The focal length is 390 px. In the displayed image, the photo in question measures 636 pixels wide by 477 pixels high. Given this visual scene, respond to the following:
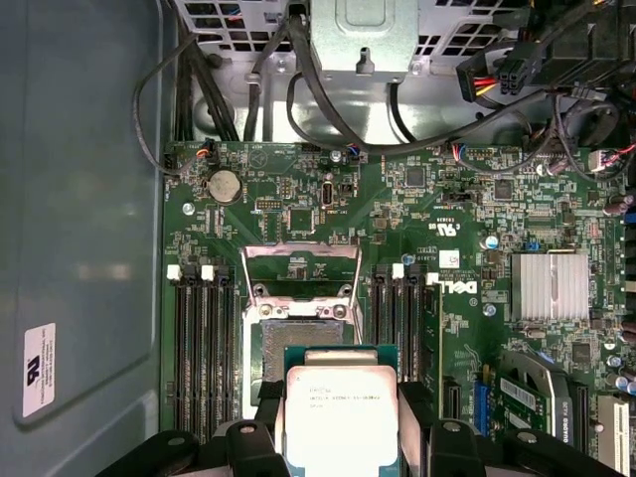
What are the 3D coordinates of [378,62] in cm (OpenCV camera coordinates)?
(2.7, -8.1, 17.5)

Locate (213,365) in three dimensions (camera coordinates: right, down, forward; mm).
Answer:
(-66, 77, 248)

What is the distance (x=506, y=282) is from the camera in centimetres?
25.5

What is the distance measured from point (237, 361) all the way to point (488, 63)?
255mm

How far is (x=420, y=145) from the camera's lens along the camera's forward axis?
249 millimetres

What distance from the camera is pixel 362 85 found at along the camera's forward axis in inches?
10.66

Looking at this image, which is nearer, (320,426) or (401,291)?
(320,426)

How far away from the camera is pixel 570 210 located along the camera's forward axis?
25.6cm

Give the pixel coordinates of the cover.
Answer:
(302,251)

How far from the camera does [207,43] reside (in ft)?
0.826

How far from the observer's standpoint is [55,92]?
0.474 feet

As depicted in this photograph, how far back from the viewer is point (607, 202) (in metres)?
0.257

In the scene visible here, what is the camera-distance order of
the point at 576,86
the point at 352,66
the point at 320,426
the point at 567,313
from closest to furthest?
the point at 320,426, the point at 352,66, the point at 576,86, the point at 567,313

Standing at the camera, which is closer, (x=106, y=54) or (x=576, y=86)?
(x=106, y=54)

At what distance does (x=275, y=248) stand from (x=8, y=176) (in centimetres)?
11.1

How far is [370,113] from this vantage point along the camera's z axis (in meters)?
0.270

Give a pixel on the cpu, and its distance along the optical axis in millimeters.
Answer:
(341, 412), 146 millimeters

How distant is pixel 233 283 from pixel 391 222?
109mm

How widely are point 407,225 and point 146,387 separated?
190 mm
